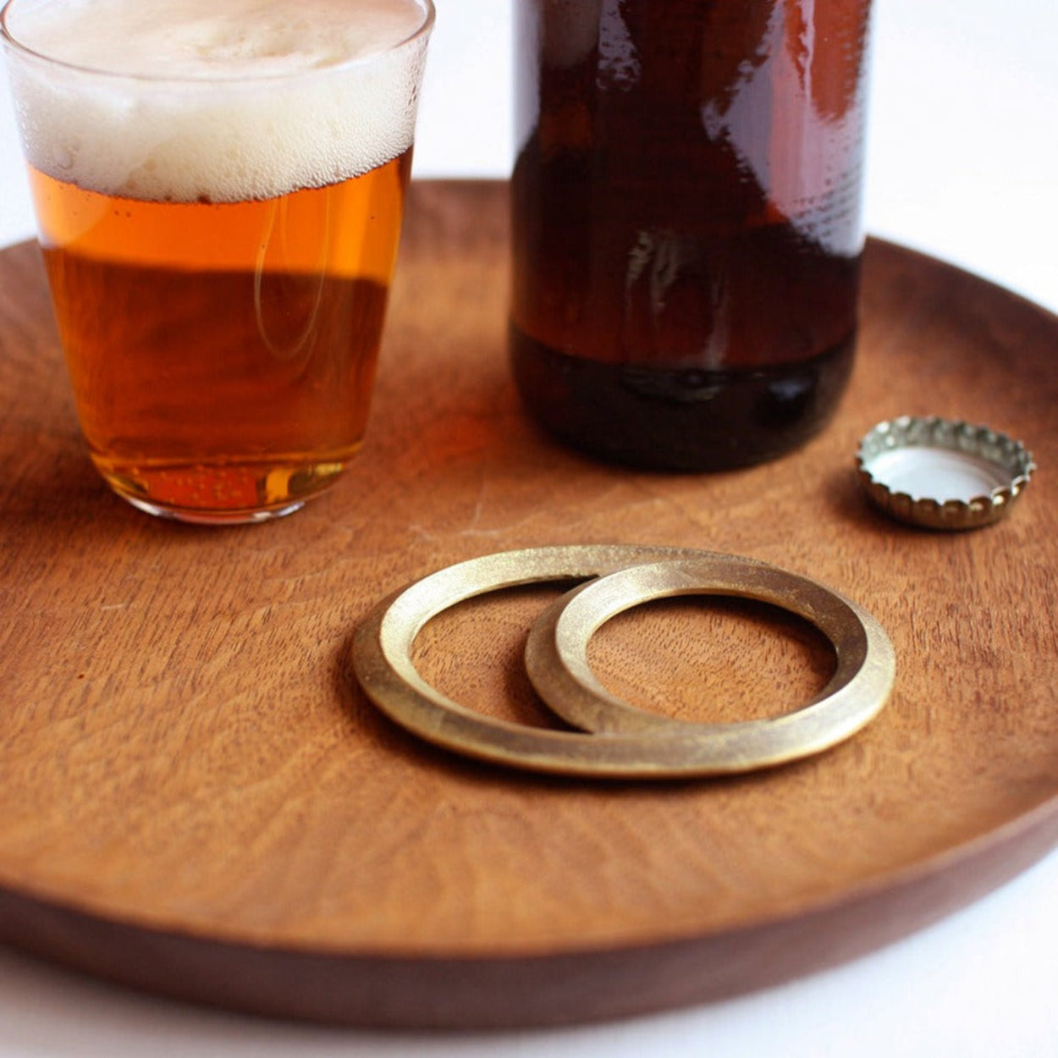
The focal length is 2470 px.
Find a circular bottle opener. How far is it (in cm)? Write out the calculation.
Position in the image: (623, 744)
Opposite edges: (352, 655), (889, 676)
Span in the image = √((889 - 352)² + (676 - 655)²) = 537 px
Actual span ≈ 8.2 cm
Depth = focal length × actual span / span in the image = 2470 × 8.2 / 537 = 37.7 cm
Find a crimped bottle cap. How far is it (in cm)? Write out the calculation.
Position in the image: (943, 471)
Opposite edges: (856, 462), (1027, 482)
Span in the image = √((1027 - 856)² + (482 - 462)²) = 172 px
Actual span ≈ 3.1 cm
Depth = focal length × actual span / span in the image = 2470 × 3.1 / 172 = 44.5 cm
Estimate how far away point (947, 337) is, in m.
0.498
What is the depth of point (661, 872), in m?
0.343
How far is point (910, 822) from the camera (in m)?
0.354
